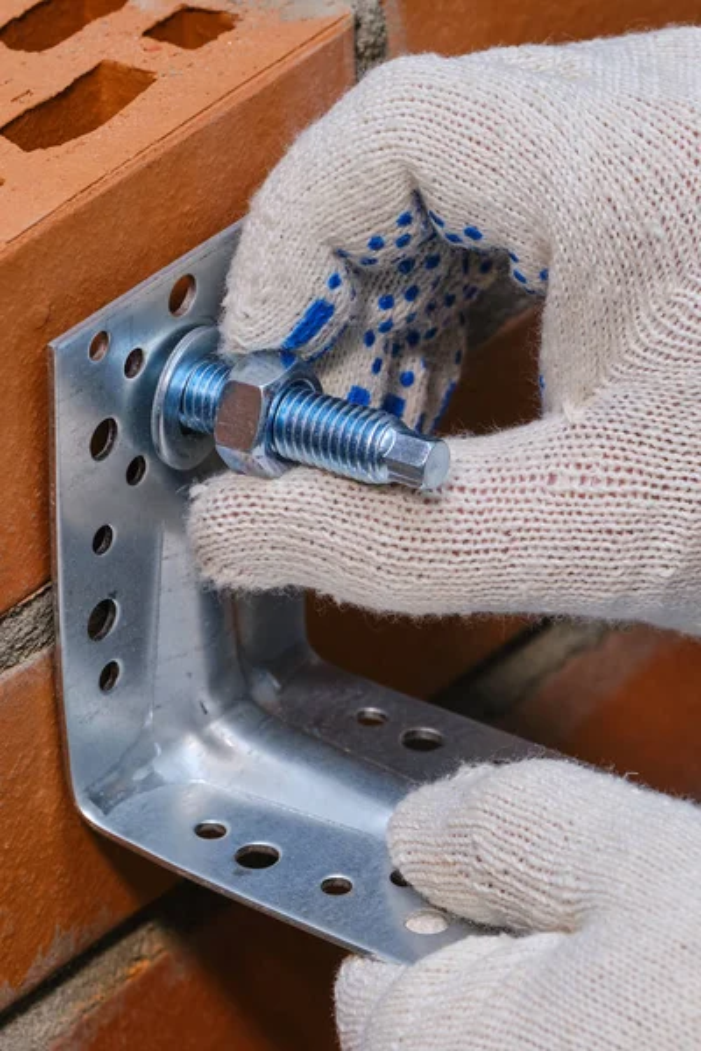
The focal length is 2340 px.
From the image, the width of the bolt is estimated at twelve millimetres.
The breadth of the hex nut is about seventeen millimetres.
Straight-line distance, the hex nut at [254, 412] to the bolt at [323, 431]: fourteen millimetres.
